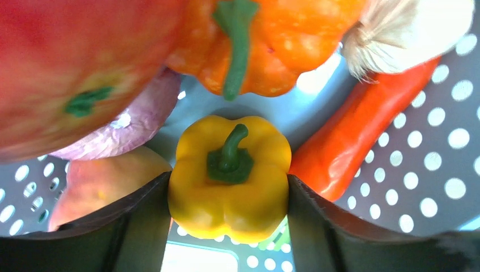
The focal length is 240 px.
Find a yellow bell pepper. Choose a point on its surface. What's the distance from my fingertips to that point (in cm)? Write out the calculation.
Where the fingertips would meet: pixel (231, 177), depth: about 14.8 cm
Yellow bell pepper: pixel (229, 195), depth: about 11.6 cm
Ahead = object depth - fingertip depth = 11.6 - 14.8 = -3.2 cm
Right of the fingertips: about 0.1 cm
Down from the fingertips: about 0.4 cm
Total distance = sqrt(ahead^2 + right^2 + down^2) = sqrt((-3.2)^2 + 0.1^2 + 0.4^2) = 3.2 cm
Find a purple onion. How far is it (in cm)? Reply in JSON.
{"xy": [136, 124], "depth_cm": 11.2}
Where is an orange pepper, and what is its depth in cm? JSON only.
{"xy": [266, 51], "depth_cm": 8.3}
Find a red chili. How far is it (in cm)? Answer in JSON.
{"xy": [351, 141], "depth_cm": 13.7}
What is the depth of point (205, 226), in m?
0.114
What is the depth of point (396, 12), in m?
0.086
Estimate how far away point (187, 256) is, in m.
0.188
